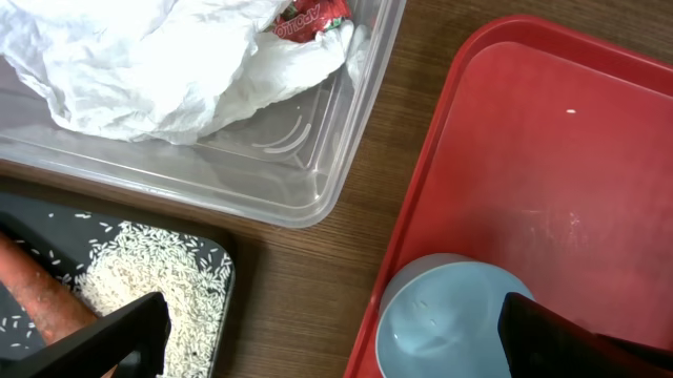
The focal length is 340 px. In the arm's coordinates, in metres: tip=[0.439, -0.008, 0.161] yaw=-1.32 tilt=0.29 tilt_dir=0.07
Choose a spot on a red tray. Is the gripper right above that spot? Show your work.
Red tray: at (541, 193)
Where the gripper would land: (324, 196)
Gap right in the image ~ 0.171 m
Gap up in the image ~ 0.004 m
Image right, in the arm's axes = (cos(yaw), sin(yaw)) = (cos(-1.32), sin(-1.32)) = (0.248, -0.969)
Image up, in the arm's axes = (-sin(yaw), cos(yaw)) = (0.969, 0.248)
Move = gap right * image right + gap up * image up = 0.171 * (0.248, -0.969) + 0.004 * (0.969, 0.248) = (0.046, -0.165) m
Target = tip + move = (0.439, -0.008) + (0.046, -0.165) = (0.485, -0.173) m
Distance to move = sqrt(0.046**2 + (-0.165)**2) = 0.171 m
Lined up (within 0.02 m)? 0.171 >= 0.02, so no
